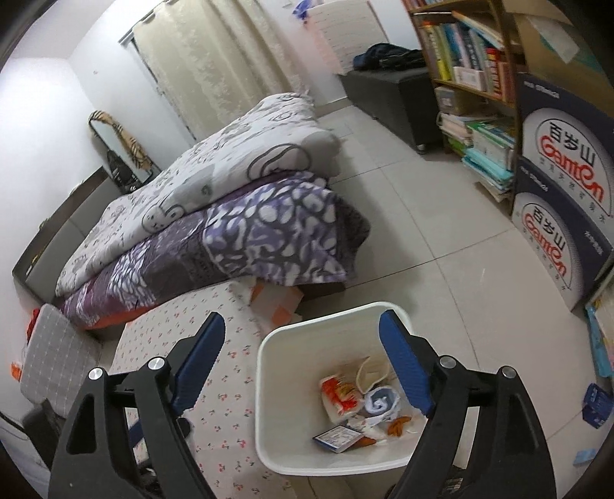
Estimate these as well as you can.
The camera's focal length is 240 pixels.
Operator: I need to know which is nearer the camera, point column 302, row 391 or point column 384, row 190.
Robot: point column 302, row 391
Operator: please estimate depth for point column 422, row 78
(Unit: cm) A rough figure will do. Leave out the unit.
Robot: 66
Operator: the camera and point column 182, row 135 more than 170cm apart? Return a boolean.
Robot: true
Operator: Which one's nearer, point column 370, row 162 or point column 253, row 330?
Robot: point column 253, row 330
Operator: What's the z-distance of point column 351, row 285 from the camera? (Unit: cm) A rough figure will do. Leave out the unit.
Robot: 68
